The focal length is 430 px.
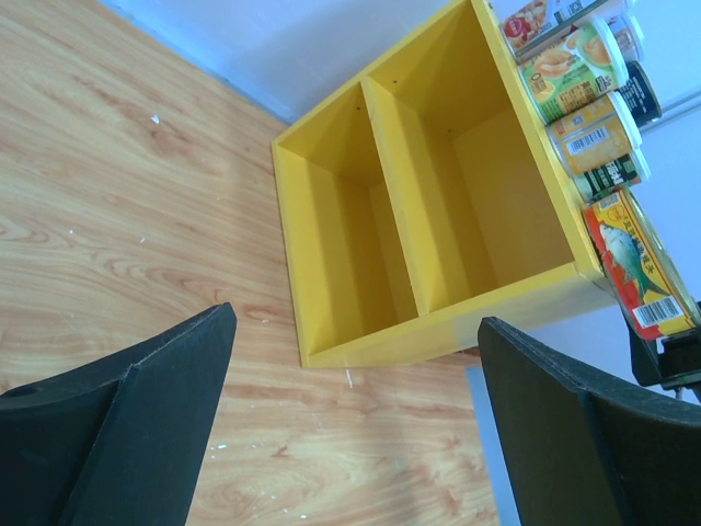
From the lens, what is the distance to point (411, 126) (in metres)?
0.60

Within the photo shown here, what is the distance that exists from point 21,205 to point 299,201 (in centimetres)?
34.8

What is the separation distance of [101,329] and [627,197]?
0.49 metres

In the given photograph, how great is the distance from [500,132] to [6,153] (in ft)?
2.02

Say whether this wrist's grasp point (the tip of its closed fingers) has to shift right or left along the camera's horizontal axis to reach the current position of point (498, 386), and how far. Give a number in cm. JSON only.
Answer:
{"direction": "right", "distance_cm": 4.3}

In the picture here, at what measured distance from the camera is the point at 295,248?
593 mm

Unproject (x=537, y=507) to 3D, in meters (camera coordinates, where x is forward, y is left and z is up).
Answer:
(0.100, -0.043, -0.057)

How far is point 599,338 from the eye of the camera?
81.2 cm

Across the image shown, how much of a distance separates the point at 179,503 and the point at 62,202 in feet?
1.23

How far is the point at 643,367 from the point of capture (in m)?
0.40

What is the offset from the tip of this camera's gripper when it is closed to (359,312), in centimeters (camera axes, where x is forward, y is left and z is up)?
(50.2, -0.5, -5.1)

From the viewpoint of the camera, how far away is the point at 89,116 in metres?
0.43

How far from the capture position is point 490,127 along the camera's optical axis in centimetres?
67.8

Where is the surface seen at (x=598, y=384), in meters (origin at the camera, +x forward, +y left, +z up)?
(0.087, -0.049, -0.024)

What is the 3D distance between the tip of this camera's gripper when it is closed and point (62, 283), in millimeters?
325

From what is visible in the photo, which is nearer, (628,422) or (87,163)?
(628,422)

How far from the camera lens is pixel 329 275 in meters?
0.63

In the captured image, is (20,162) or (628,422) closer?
(628,422)

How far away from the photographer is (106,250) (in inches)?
15.66

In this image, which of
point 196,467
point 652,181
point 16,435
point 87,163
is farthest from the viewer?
point 652,181

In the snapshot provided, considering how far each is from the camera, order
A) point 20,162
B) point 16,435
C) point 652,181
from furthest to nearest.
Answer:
1. point 652,181
2. point 20,162
3. point 16,435

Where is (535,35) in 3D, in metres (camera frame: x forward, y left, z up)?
(0.464, -0.195, 0.254)

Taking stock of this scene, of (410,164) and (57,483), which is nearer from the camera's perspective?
(57,483)

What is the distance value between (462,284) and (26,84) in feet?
1.64

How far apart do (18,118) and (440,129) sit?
0.54m

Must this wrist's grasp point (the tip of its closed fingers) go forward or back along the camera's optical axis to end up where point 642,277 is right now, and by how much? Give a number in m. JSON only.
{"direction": "forward", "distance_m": 0.219}

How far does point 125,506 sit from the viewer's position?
81 mm
